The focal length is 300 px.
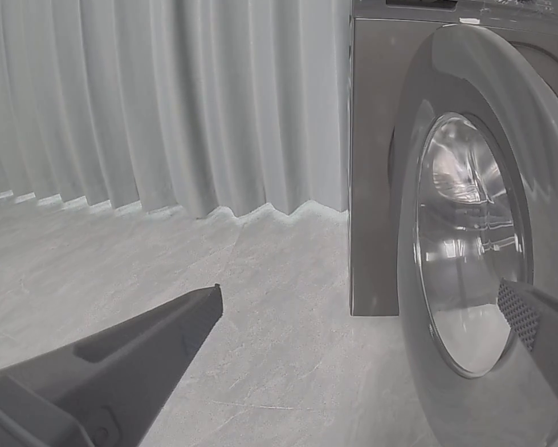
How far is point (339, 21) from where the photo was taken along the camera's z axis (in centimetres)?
76.3

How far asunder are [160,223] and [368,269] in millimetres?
915

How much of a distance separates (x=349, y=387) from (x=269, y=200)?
2.575 feet

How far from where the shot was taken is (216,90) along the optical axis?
0.969 metres

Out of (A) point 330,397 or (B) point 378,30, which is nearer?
(B) point 378,30

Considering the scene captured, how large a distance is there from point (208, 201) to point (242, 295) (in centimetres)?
48.5

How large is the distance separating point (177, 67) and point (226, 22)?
0.757 ft

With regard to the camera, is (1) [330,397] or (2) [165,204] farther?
(2) [165,204]

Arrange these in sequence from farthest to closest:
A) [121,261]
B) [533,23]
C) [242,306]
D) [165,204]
[165,204], [121,261], [242,306], [533,23]

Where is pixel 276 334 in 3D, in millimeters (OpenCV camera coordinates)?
(-14, 284, 780)

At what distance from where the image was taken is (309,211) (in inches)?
48.60

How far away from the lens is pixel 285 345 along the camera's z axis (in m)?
0.750

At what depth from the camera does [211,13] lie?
82.2cm

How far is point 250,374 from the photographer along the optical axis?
2.282 ft

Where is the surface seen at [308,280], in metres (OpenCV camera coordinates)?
(0.086, 0.174, 0.921)

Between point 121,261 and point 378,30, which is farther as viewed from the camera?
point 121,261

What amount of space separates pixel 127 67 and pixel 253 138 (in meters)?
0.555

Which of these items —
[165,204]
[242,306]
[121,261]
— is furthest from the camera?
[165,204]

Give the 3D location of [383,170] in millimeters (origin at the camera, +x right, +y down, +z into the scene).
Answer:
(188, -91, 509)

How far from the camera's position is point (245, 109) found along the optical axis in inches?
40.85

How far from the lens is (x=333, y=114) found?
3.118 feet

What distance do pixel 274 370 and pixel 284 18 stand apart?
1001 mm

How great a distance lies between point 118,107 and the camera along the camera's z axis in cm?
109.7
